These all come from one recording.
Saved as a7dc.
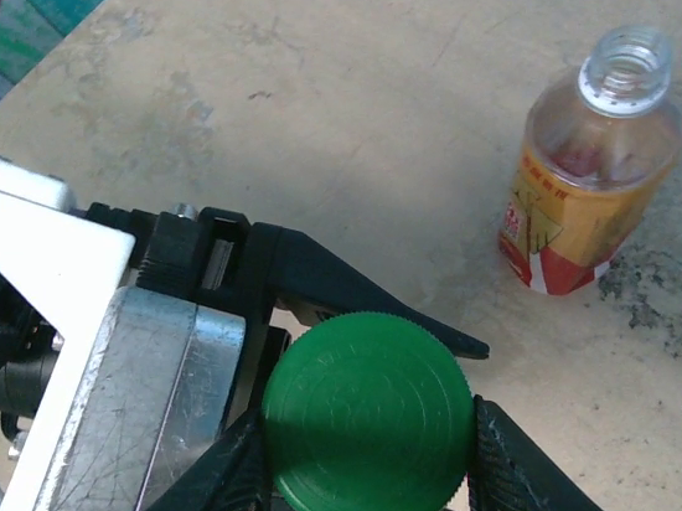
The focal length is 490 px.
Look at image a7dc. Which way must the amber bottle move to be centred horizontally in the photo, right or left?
Left.
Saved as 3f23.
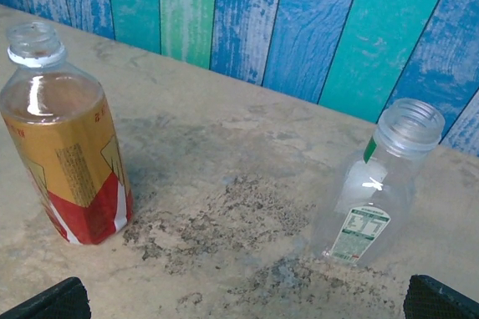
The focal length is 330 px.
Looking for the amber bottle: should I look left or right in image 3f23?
Left.
